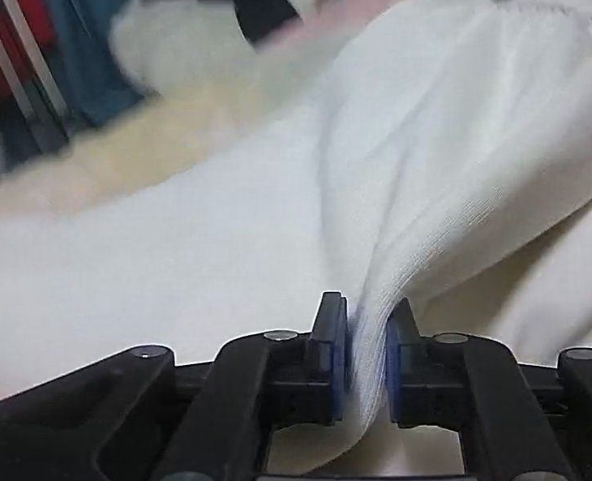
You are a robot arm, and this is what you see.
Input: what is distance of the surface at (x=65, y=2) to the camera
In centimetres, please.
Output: 140.1 centimetres
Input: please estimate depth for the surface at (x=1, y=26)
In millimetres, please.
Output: 1246 millimetres
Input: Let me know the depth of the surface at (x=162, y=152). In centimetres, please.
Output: 53.2 centimetres
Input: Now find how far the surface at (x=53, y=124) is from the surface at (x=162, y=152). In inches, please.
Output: 35.4 inches
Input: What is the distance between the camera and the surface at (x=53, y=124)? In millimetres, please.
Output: 1298 millimetres
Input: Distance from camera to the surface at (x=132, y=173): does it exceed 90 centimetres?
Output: No
